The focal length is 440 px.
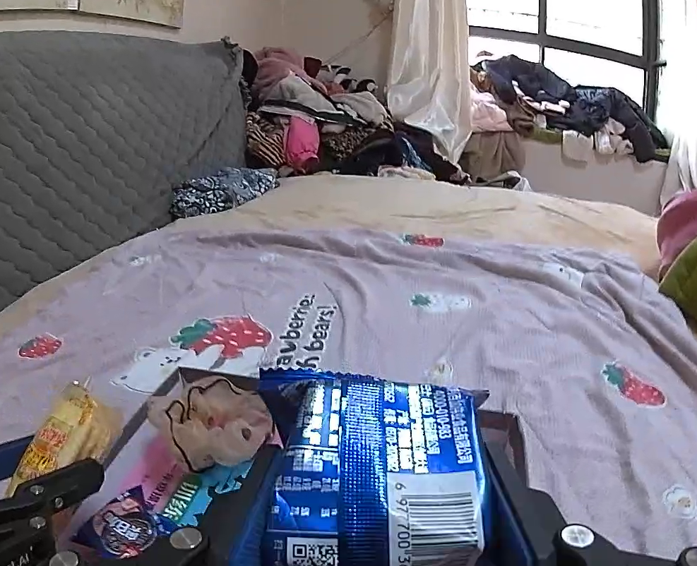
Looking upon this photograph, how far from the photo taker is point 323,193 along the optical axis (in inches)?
50.91

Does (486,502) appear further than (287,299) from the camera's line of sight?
No

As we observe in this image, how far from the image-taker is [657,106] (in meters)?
2.49

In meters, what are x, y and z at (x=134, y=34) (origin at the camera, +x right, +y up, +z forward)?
(-0.773, 0.912, 1.233)

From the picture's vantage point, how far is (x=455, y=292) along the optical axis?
0.57 metres

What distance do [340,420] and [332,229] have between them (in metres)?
0.72

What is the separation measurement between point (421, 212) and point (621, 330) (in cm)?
66.5

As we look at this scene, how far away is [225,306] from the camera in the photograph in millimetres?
553

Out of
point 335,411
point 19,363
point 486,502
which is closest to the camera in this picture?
point 486,502

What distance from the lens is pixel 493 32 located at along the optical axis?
8.945 ft

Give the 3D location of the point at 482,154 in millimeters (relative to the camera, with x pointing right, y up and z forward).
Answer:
(753, 760, 2343)

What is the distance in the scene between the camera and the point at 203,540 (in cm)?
7.0

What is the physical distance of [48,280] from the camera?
29.99 inches

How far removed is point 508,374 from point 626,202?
2565 millimetres

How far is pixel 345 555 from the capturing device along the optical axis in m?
0.08

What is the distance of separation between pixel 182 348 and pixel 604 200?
8.719ft

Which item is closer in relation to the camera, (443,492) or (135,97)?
(443,492)

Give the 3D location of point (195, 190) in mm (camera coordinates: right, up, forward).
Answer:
(-444, 278, 1194)

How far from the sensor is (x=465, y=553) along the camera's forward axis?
0.08m

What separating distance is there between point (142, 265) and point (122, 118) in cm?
56.1

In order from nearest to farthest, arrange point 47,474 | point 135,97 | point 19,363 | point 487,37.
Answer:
1. point 47,474
2. point 19,363
3. point 135,97
4. point 487,37

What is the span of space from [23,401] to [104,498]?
0.21 meters

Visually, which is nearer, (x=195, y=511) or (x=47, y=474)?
(x=47, y=474)
